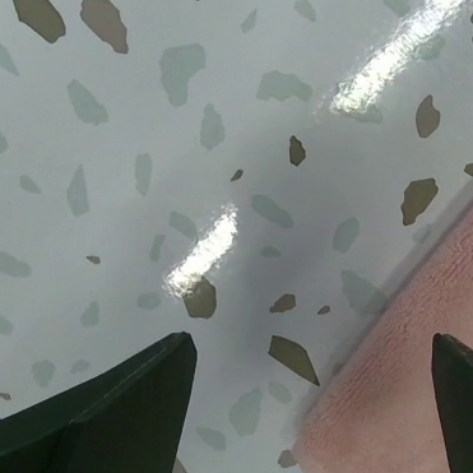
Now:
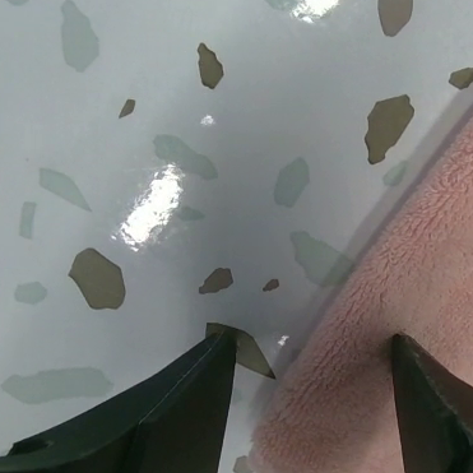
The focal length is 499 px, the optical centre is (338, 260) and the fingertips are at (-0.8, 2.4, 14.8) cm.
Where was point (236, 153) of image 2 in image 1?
[308, 211]
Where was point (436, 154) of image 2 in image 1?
[453, 224]
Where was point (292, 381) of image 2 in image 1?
[333, 389]
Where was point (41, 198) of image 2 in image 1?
[168, 232]
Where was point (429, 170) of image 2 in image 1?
[447, 235]
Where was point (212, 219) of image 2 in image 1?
[285, 257]
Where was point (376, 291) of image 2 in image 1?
[402, 322]
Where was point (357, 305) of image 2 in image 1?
[388, 331]
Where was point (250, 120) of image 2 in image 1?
[320, 188]
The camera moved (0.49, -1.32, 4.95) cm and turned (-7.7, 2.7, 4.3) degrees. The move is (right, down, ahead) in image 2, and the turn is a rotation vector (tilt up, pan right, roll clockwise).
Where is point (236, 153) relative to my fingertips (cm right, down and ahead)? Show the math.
Same point in image 1: (308, 211)
Lens distortion: small
Without the rotation = (308, 211) rotated by (7.7, -2.7, -4.3) degrees = (277, 145)
Shift in x = 277 - 236 = 41 px
Pixels from centre = 277 - 338 = -61 px
Depth = (focal length × move right - pixels from centre × move ahead) / shift = (499 × 0.49 - (-61) × 4.95) / 41 = (244.51 - (-301.95)) / 41 = 546.46 / 41 = 13.3 cm
Right of the camera = (x - centre x) × depth / focal length = (236 - 338) × 13.3 / 499 = -2.7 cm
Down from the camera = (y - centre y) × depth / focal length = (153 - 260) × 13.3 / 499 = -2.9 cm
Offset = (right, down, depth) - fingertips = (-2.7, -2.9, 13.3) - (-0.8, 2.4, 14.8) = (-1.9, -5.3, -1.5) cm
Is that point where the fingertips would close? no
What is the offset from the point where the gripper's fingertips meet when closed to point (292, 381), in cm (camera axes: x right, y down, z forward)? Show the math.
Same point in image 1: (333, 389)
Lens distortion: small
Without the rotation = (333, 389) rotated by (7.7, -2.7, -4.3) degrees = (317, 320)
Shift in y = 320 - 381 = -61 px
Pixels from centre = 320 - 260 = 60 px
Depth = (focal length × move down - pixels from centre × move ahead) / shift = (499 × (-1.32) - 60 × 4.95) / (-61) = (-658.68 - 297) / (-61) = -955.68 / (-61) = 15.7 cm
Right of the camera = (x - centre x) × depth / focal length = (292 - 338) × 15.7 / 499 = -1.4 cm
Down from the camera = (y - centre y) × depth / focal length = (381 - 260) × 15.7 / 499 = 3.8 cm
Offset = (right, down, depth) - fingertips = (-1.4, 3.8, 15.7) - (-0.8, 2.4, 14.8) = (-0.6, 1.4, 0.9) cm
Is that point where the fingertips would close? maybe
